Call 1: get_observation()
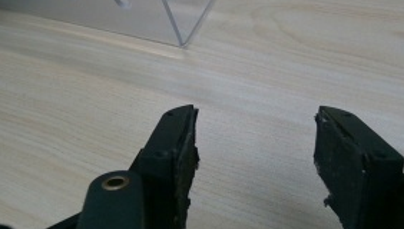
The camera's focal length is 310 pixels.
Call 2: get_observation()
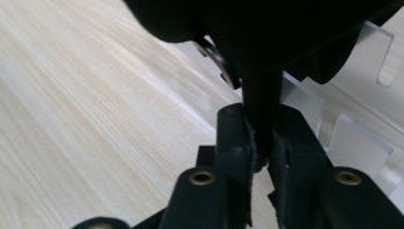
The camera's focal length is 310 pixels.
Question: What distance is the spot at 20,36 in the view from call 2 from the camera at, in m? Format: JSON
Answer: {"estimate_m": 0.308}

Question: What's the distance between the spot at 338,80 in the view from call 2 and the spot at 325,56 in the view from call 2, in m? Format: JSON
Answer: {"estimate_m": 0.140}

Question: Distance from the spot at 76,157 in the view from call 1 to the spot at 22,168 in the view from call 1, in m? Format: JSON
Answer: {"estimate_m": 0.031}

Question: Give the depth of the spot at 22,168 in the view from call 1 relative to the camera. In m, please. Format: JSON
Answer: {"estimate_m": 0.174}

